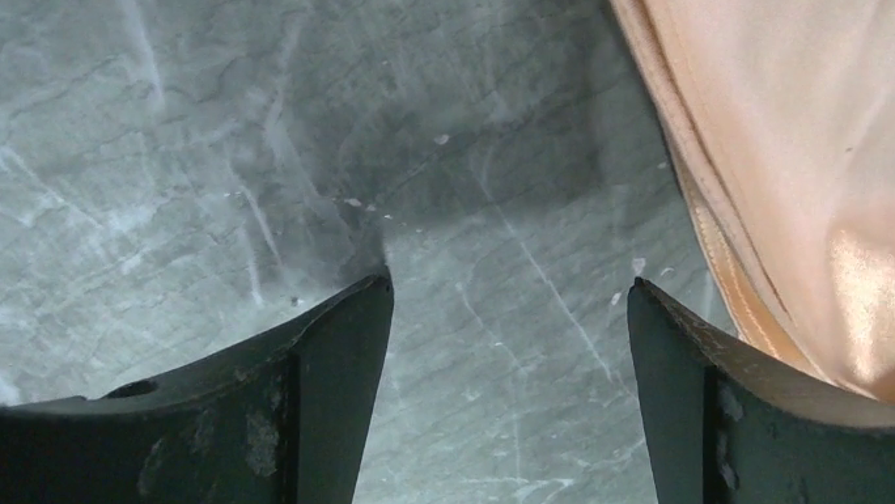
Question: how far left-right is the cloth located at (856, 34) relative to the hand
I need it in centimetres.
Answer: 9 cm to the right

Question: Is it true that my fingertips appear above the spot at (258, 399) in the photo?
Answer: yes

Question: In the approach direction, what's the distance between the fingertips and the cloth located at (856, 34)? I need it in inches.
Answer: approximately 2 in

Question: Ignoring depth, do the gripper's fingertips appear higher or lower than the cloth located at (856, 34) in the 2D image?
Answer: lower

